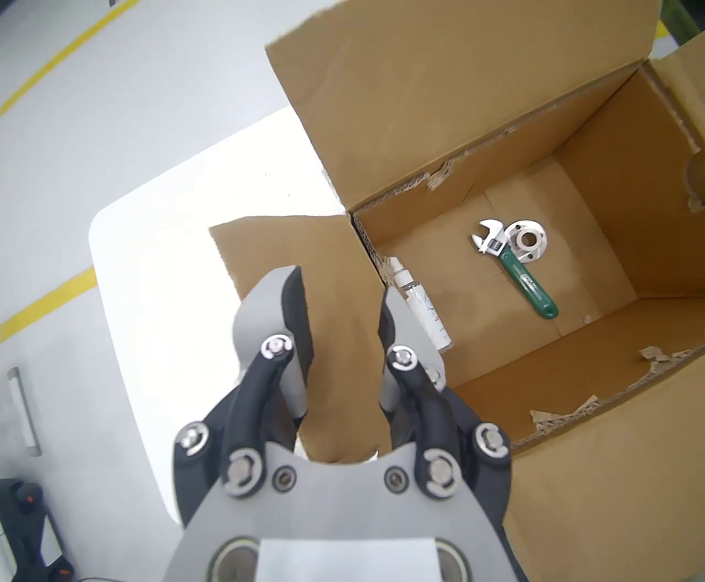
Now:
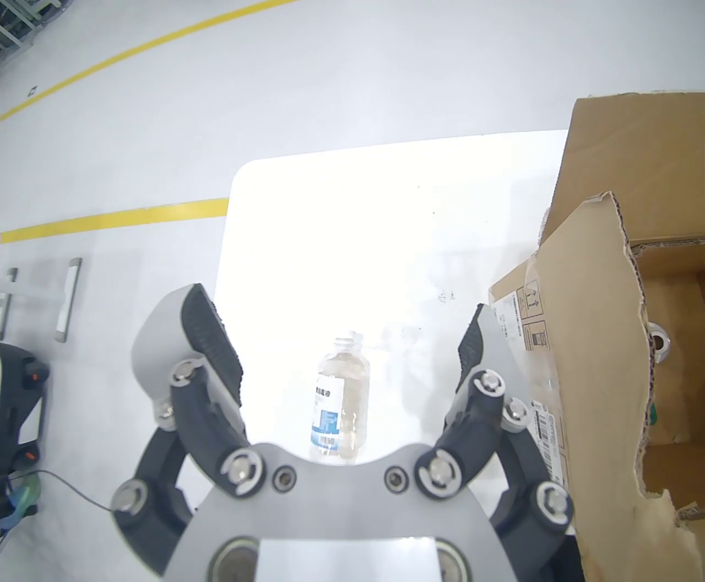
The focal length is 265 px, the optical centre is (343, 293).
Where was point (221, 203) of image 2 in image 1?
hidden
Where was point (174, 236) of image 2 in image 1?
[94, 306]
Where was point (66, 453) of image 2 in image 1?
[96, 553]
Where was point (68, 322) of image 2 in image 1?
[35, 434]
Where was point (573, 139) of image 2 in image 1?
[290, 92]
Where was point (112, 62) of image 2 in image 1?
out of view
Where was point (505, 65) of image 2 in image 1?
hidden
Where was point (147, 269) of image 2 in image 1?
[84, 350]
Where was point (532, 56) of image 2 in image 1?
out of view
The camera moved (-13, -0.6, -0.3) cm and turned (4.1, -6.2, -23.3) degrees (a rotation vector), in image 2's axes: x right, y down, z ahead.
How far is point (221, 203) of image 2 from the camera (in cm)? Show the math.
Same point in image 1: hidden, so can't triangulate
Depth ≈ 129.8 cm
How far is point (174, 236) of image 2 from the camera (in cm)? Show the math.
Same point in image 1: (94, 306)
Lens distortion: too large to triangulate
Depth ≈ 132.1 cm
